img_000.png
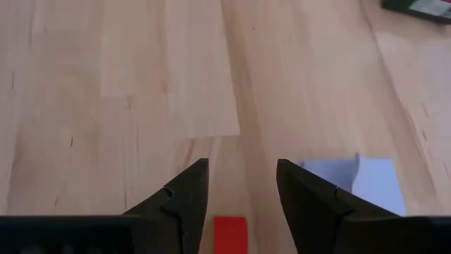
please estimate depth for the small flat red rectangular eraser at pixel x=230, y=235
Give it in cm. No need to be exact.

Around 13 centimetres.

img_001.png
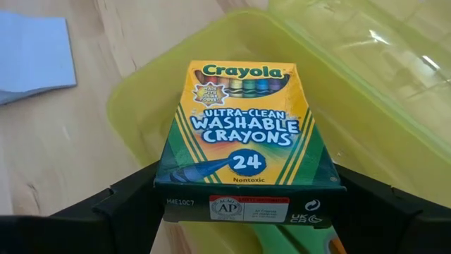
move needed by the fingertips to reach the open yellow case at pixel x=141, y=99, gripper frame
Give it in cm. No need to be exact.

Left 8 centimetres, then up 1 centimetre, then forward 9 centimetres.

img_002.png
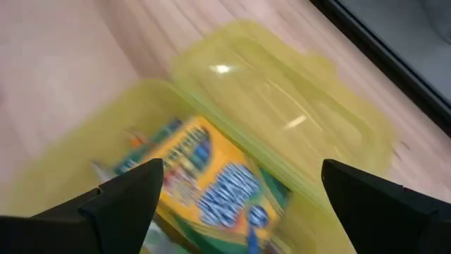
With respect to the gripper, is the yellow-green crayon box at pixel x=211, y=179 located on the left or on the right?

Left.

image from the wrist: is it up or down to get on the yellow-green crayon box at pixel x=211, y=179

Down.

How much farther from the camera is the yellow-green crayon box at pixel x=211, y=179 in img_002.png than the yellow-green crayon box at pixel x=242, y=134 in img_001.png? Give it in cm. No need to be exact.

8 centimetres.

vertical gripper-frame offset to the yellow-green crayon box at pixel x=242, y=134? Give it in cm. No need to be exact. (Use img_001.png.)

Up 2 centimetres.

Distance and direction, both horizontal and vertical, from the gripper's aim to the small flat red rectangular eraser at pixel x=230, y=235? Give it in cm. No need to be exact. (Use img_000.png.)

Left 1 centimetre, then down 5 centimetres.

